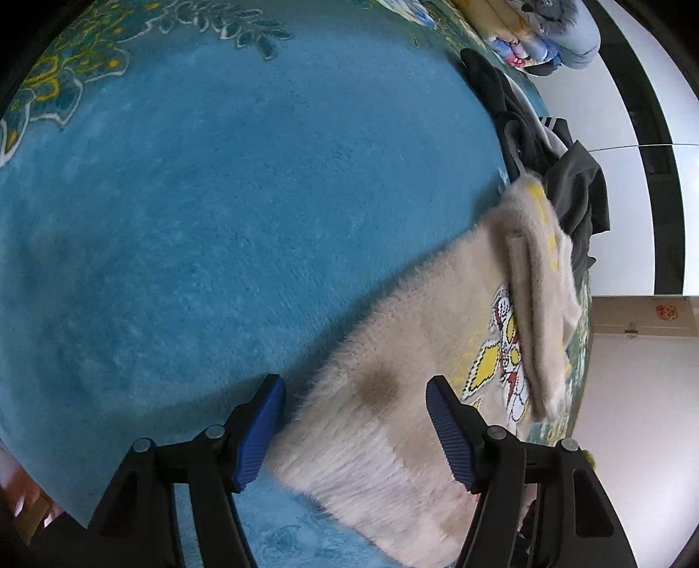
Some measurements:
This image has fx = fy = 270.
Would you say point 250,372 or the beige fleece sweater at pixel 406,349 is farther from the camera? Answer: The beige fleece sweater at pixel 406,349.
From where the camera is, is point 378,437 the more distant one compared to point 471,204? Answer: No.
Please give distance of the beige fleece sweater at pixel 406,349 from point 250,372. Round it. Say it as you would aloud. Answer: Eight centimetres.
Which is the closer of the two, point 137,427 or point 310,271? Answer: Point 137,427.
